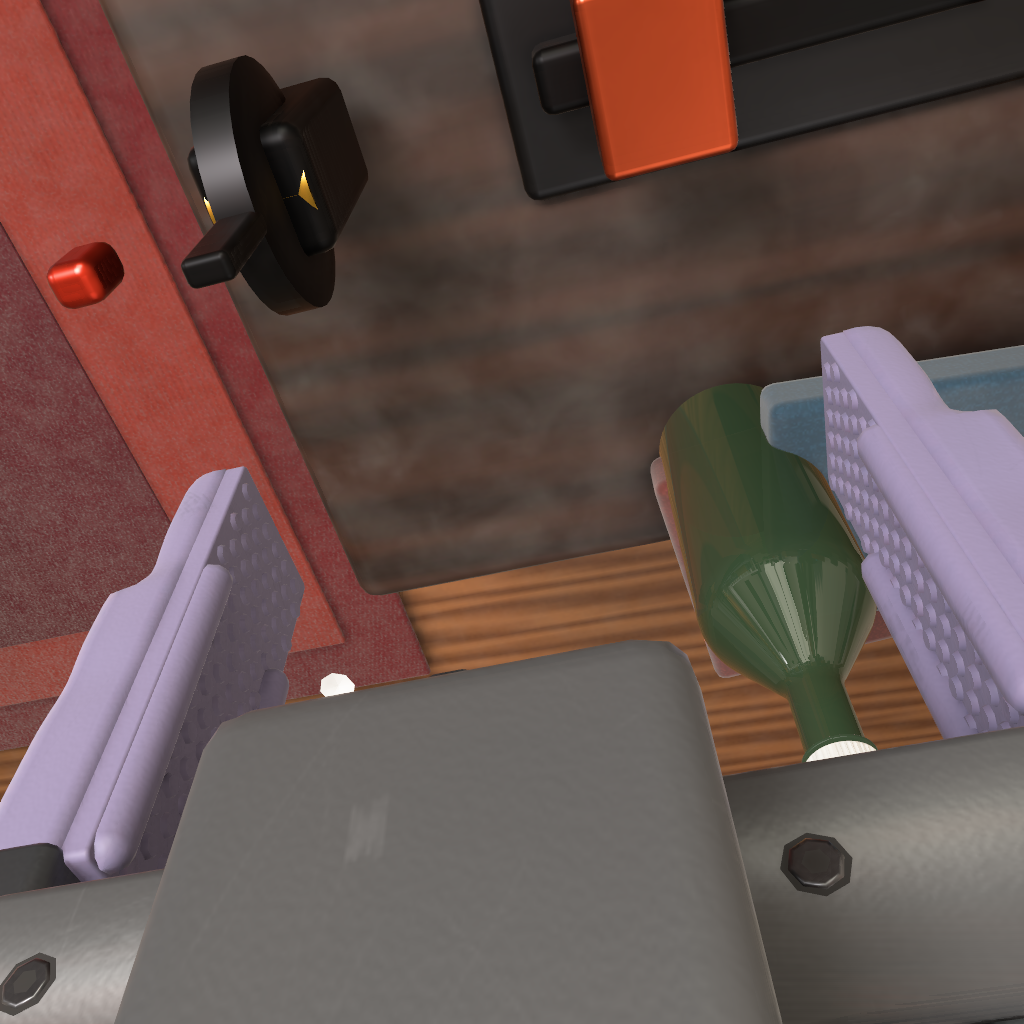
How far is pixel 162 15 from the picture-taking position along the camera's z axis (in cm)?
46.7

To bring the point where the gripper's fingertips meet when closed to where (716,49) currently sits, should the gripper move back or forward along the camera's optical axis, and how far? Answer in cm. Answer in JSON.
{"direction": "forward", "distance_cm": 22.5}

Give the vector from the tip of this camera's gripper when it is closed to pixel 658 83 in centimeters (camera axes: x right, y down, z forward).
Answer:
(5.7, -17.4, 23.2)

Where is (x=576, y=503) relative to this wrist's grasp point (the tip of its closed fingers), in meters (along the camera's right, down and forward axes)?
(0.039, 0.001, 0.475)

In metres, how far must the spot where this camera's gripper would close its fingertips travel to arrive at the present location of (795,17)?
0.359

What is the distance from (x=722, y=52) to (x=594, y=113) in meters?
0.057

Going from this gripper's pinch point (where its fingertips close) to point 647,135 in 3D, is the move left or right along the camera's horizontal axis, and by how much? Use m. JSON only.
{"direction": "right", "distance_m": 0.054}

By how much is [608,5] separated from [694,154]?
0.071 meters

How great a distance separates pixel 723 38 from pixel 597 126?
0.061 m

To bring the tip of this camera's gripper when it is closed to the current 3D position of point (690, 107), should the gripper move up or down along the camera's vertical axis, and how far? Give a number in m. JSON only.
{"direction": "up", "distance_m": 0.166}

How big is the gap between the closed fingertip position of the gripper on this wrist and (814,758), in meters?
0.276

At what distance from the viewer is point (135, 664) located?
0.387 feet

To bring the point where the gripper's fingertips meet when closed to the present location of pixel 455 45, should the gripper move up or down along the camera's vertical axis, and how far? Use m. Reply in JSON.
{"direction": "up", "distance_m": 0.232}

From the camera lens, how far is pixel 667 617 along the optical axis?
178.5 cm

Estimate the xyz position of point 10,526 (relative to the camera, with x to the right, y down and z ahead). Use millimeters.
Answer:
(-881, 25, 1627)

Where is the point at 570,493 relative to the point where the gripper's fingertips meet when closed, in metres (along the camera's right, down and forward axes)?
(0.035, -0.006, 0.471)

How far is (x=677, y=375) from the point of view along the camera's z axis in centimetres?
57.8

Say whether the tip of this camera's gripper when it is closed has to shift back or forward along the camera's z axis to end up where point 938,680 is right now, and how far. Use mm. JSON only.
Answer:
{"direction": "back", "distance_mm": 44}

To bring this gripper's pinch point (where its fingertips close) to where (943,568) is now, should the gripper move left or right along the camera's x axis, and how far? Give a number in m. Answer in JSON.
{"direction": "right", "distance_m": 0.042}

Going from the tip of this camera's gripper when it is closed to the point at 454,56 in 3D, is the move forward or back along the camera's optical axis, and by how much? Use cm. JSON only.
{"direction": "forward", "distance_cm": 31.8}
